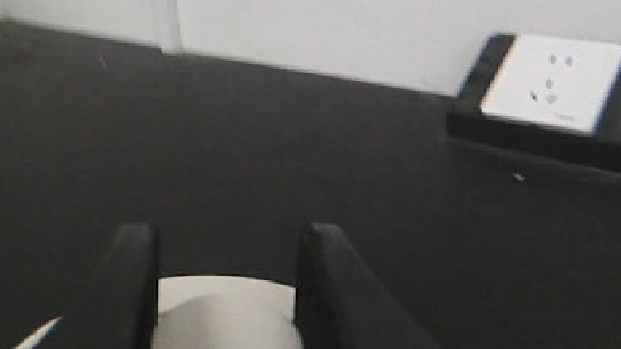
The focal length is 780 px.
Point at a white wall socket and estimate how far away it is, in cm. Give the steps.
Position in the image: (554, 82)
Edges: (498, 70), (610, 90)
Span in the image = √((610 − 498)² + (90 − 70)²) = 114 px
Actual span ≈ 8.6 cm
Distance = focal length × actual span ÷ span in the image = 780 × 8.6 ÷ 114 = 58.8 cm
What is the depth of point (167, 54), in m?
1.00
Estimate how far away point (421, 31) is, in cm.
76.2
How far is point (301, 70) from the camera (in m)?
0.88
